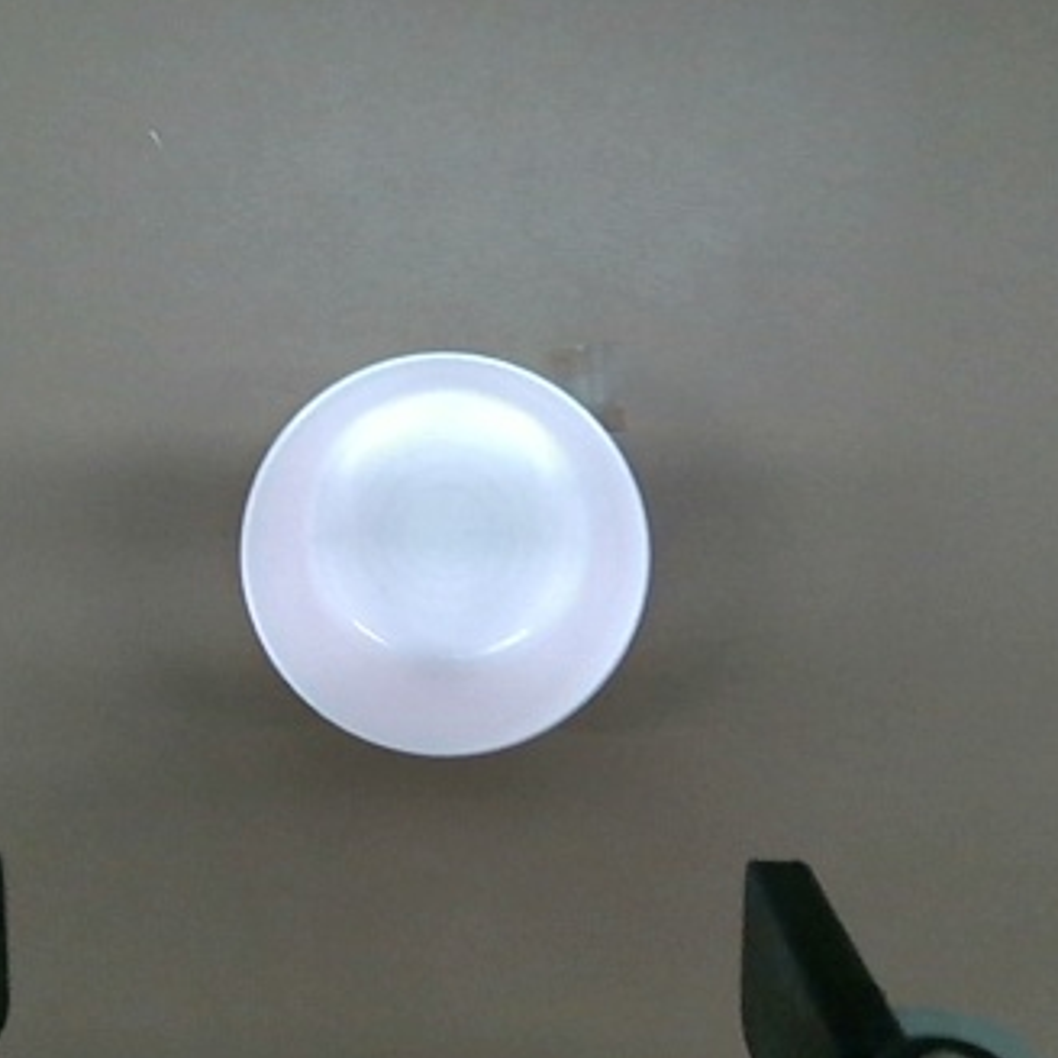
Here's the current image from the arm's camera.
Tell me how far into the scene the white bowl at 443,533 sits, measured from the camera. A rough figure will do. 0.41 metres
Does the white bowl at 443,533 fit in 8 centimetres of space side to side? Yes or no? No
